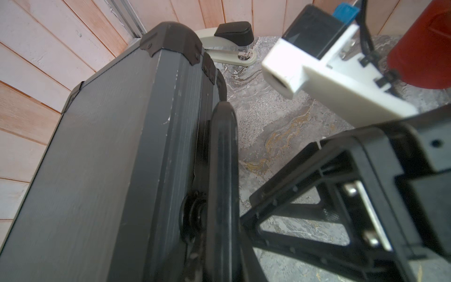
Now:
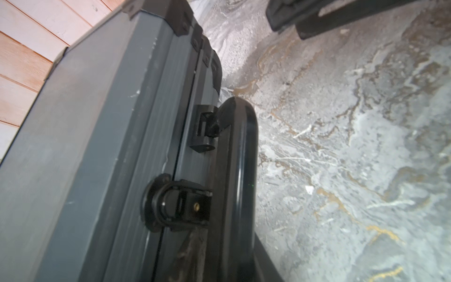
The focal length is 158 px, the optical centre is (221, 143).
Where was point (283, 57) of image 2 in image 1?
[285, 146]
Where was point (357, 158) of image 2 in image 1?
[339, 235]
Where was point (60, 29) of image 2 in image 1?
[35, 55]
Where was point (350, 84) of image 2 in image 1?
hidden
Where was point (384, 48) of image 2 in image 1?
hidden
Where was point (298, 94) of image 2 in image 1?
hidden
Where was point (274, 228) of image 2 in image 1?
out of view
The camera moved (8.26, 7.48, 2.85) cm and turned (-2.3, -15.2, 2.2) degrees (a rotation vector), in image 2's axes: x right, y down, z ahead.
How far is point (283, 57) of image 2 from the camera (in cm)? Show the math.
In image 1: (285, 146)
Lens distortion: small, but non-square pixels can throw off triangulation
Depth ≈ 16.6 cm
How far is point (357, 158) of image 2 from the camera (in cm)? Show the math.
In image 1: (339, 235)
Lens distortion: small, but non-square pixels can throw off triangulation
Depth ≈ 11.2 cm
